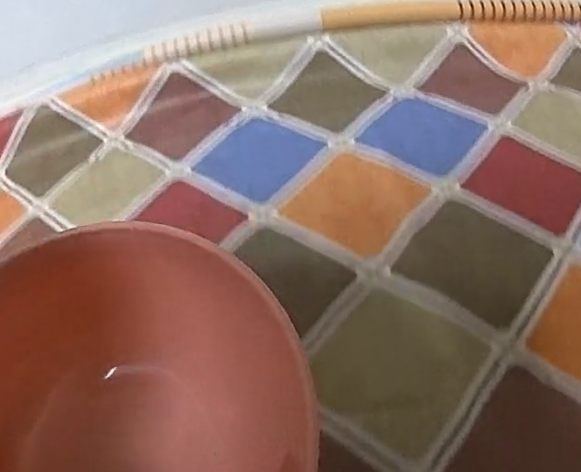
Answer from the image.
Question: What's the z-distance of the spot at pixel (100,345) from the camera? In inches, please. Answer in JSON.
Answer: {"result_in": 6.0}

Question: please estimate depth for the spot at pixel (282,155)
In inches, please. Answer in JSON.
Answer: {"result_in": 12.8}

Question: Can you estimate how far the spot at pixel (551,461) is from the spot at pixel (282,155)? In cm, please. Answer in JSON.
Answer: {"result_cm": 22.5}

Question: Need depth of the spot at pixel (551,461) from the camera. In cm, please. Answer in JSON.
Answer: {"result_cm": 17.4}

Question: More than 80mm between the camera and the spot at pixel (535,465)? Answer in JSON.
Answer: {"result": true}

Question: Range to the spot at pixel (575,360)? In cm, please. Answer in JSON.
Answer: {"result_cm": 20.3}

